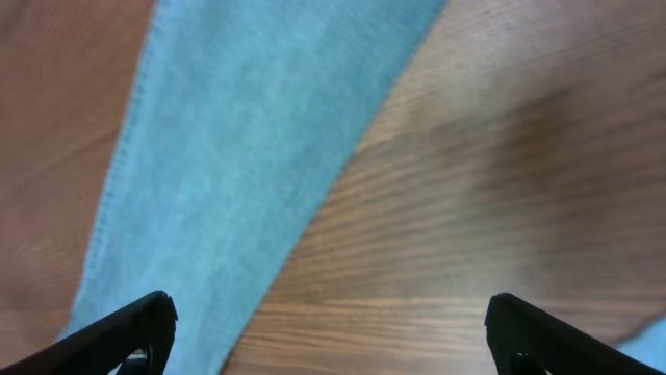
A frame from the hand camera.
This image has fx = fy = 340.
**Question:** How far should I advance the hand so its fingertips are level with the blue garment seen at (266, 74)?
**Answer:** 19.6 cm.

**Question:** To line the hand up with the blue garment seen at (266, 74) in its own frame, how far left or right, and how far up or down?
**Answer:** 4.9 cm left / 4.2 cm up.

